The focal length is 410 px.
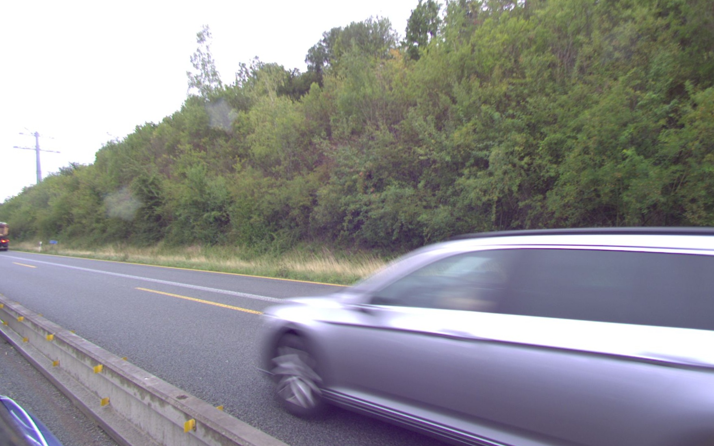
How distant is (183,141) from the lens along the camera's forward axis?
39693 mm

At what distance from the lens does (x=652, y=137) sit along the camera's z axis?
1019 centimetres

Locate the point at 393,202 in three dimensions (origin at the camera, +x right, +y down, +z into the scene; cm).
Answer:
(124, -67, 1362)

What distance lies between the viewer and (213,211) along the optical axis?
24.2m

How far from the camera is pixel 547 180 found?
12.4 metres

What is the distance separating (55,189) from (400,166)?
192ft

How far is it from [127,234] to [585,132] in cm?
3322

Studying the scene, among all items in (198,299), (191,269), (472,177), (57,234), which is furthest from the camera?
(57,234)

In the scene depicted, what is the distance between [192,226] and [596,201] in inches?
870

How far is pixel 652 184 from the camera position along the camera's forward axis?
905 cm

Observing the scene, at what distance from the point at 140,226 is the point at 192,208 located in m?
7.56

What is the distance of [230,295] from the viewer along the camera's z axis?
10.0 metres

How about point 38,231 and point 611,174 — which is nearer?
point 611,174

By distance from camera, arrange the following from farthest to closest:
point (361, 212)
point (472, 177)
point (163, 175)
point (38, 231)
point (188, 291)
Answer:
point (38, 231) > point (163, 175) > point (361, 212) > point (472, 177) > point (188, 291)

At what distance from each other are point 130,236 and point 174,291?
1001 inches

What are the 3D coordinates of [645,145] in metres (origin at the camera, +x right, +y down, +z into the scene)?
(7.37, -1.93, 10.38)

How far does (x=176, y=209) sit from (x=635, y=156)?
2519 centimetres

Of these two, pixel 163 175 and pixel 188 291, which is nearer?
pixel 188 291

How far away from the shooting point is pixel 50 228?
46.8 m

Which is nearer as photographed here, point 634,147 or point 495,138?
point 634,147

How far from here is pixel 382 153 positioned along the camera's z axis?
1576 cm

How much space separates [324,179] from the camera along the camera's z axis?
2104 cm

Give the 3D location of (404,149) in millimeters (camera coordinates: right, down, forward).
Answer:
(1808, -2733, 15528)
